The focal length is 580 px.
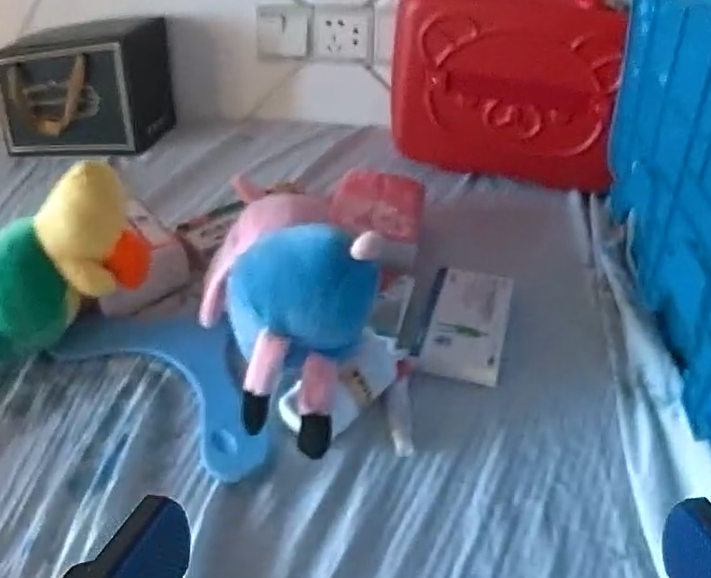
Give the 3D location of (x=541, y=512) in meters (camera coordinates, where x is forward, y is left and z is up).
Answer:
(0.331, -0.116, -0.141)

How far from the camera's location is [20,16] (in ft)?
2.474

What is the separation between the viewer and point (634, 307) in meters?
0.440

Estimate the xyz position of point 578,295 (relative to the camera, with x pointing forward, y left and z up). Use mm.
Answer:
(498, -203, -5)

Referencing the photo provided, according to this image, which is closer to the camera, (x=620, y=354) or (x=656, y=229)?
(x=656, y=229)

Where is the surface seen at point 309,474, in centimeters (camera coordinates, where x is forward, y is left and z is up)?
(36.3, 3.2, -12.0)

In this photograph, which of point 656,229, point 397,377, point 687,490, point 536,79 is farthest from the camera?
point 536,79

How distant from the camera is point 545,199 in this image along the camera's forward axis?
63.4 centimetres

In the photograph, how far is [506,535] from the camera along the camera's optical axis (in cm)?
32.0

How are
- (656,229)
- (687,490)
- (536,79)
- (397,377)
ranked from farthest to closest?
1. (536,79)
2. (397,377)
3. (656,229)
4. (687,490)

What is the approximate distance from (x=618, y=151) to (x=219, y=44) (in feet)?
1.867

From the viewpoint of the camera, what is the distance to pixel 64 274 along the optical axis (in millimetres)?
423

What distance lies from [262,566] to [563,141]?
518mm

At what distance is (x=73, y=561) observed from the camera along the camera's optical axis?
30.7cm

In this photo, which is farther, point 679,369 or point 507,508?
point 679,369

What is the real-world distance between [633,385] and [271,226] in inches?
11.66

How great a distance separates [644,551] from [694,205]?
219 mm

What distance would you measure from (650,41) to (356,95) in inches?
18.52

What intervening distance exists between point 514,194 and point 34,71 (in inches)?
26.66

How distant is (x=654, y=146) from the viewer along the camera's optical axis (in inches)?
14.40

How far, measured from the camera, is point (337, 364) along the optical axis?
1.196 feet

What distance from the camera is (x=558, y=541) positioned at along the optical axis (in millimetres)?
314

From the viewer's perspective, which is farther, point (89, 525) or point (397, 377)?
point (397, 377)
